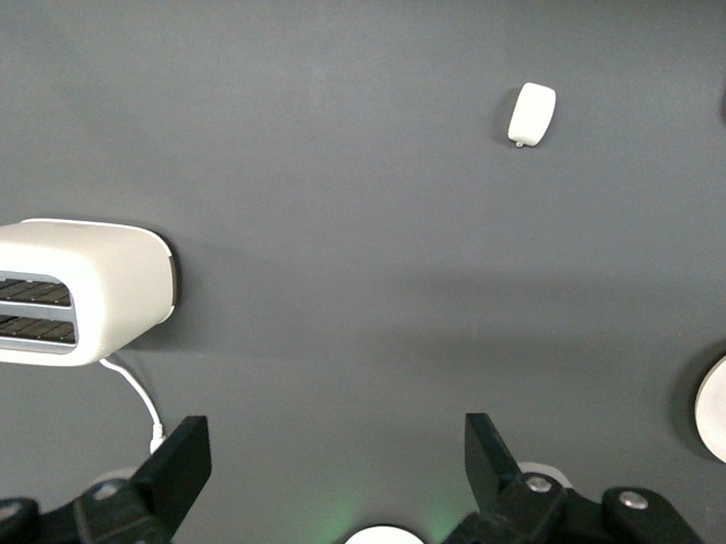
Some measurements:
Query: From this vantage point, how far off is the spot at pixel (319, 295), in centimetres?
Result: 58.4 cm.
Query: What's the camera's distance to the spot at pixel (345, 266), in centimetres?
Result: 57.1 cm.
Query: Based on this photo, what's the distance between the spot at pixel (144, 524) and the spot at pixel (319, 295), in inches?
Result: 19.5 in.
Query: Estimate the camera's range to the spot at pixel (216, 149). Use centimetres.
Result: 54.4 cm.
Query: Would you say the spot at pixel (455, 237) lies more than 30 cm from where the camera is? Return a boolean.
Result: True
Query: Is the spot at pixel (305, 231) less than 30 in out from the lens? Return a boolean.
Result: True
